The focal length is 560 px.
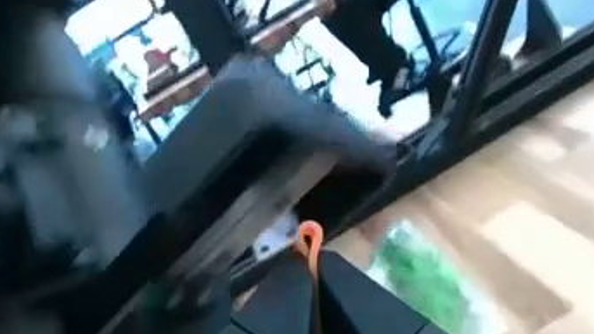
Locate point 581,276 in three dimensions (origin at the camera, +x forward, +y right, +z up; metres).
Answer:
(0.366, 0.181, -0.070)

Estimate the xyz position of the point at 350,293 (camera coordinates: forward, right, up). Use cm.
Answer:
(8.5, 0.8, -1.9)

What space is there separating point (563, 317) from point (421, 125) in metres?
0.29

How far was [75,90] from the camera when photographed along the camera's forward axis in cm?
17.5

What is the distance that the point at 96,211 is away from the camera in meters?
0.14

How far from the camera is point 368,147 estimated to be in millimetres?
123

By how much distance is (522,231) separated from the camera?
430mm

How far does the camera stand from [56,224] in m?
0.14

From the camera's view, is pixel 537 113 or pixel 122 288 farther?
pixel 537 113

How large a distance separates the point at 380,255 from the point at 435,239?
0.05 metres

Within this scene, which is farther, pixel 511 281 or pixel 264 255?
pixel 264 255

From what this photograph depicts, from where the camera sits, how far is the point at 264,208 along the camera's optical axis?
0.397ft

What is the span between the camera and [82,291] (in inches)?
5.15

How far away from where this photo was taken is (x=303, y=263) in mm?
97

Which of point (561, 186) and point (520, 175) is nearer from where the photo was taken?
point (561, 186)

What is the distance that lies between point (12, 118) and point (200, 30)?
0.32 m

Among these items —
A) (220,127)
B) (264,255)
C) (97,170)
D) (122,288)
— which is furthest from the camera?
(264,255)

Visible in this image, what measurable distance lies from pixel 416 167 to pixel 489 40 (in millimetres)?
133

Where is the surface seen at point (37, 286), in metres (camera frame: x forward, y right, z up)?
(0.133, -0.064, -0.029)

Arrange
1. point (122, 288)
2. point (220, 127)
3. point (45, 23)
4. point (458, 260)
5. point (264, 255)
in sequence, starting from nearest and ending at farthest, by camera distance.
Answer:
point (220, 127)
point (122, 288)
point (45, 23)
point (458, 260)
point (264, 255)

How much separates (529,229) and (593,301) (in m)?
0.09

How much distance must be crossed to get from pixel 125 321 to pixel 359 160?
6.5 centimetres

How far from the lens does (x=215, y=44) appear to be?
0.47m
